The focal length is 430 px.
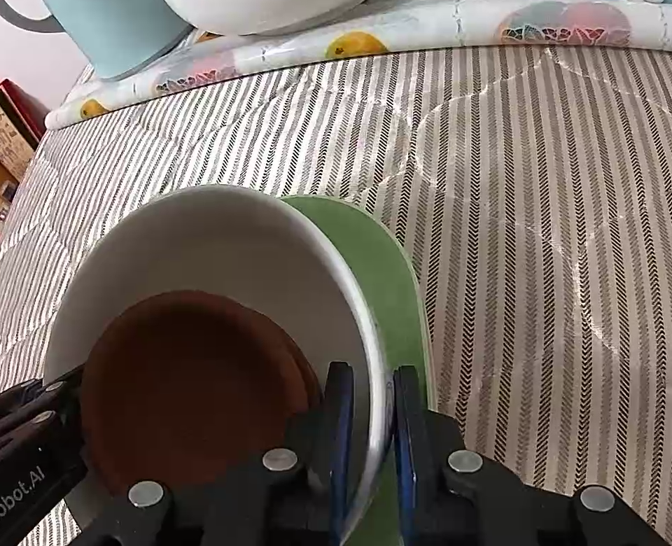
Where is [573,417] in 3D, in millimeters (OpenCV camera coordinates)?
(87, 54, 135)

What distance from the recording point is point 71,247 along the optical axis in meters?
0.274

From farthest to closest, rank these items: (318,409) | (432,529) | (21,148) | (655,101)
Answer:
1. (21,148)
2. (655,101)
3. (318,409)
4. (432,529)

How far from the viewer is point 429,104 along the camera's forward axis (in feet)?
0.698

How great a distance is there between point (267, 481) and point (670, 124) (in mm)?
234

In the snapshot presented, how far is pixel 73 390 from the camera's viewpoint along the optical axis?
116mm

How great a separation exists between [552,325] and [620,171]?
3.30 inches

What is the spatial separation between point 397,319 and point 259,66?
210 millimetres

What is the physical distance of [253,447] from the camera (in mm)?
114

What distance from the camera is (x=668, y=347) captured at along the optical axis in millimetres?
129

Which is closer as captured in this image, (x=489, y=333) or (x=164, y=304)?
(x=164, y=304)

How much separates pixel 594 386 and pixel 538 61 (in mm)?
177

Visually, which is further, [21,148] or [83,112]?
[21,148]

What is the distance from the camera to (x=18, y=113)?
0.561 metres

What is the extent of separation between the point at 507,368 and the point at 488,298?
0.096 feet

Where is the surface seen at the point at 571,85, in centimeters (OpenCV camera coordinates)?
(12.4, -10.1, 18.9)

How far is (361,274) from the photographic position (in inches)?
5.51

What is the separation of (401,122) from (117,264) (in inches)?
6.07

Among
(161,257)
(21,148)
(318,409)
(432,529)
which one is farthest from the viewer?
(21,148)

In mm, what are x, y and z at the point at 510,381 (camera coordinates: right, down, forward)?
(65, 41, 148)

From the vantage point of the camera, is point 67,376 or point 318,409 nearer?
point 318,409

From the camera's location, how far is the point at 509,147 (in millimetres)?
188

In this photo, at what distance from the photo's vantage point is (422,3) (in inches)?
8.76
